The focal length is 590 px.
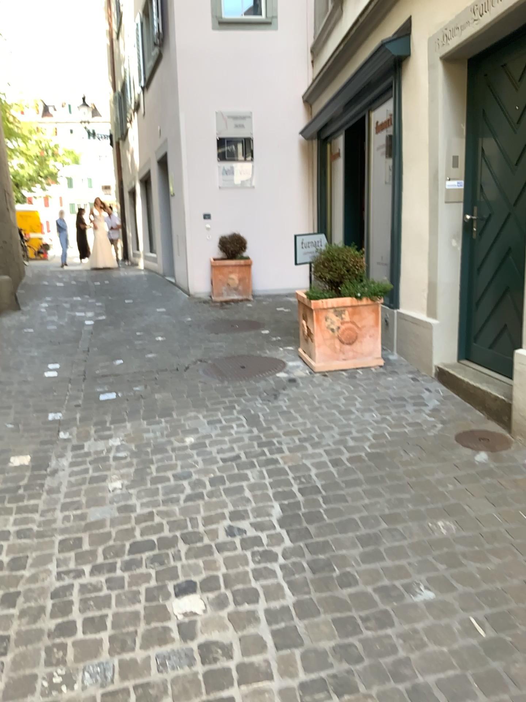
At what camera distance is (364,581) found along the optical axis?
2.14 m

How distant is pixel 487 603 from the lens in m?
2.01

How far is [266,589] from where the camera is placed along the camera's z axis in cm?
212

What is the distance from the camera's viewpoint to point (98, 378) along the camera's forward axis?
4.66 meters

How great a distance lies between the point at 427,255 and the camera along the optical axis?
420 centimetres

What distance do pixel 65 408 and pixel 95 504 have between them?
1427 mm

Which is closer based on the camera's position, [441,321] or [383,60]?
[441,321]

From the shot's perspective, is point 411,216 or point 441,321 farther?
point 411,216

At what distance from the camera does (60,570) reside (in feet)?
7.45

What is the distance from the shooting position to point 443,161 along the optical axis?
3.95 meters

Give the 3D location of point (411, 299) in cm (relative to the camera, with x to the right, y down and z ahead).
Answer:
(114, -39, 457)

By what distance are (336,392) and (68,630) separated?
2.48m

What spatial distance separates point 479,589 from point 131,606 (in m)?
1.23

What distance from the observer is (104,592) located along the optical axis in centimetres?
214

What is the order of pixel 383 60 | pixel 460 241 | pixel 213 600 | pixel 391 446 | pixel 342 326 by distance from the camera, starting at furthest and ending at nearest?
pixel 383 60 → pixel 342 326 → pixel 460 241 → pixel 391 446 → pixel 213 600

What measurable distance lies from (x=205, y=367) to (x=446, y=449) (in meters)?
2.26

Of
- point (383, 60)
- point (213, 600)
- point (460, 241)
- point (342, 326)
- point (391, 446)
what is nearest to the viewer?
point (213, 600)

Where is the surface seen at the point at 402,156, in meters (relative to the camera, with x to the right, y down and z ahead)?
(1.07, -1.48, 4.54)

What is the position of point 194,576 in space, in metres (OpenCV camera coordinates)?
(-0.26, 0.85, 2.21)

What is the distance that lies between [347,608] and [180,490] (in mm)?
1076

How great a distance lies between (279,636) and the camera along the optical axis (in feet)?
6.25

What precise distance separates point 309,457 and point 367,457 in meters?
0.30

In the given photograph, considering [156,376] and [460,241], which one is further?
[156,376]
